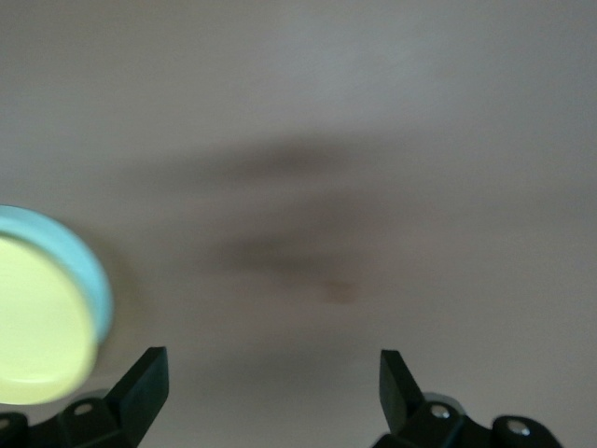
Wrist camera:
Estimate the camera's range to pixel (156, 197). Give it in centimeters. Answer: 33.4 centimetres
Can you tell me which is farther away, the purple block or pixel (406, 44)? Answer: I don't see the purple block anywhere in the frame.
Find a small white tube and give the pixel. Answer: I don't see any small white tube in this image.
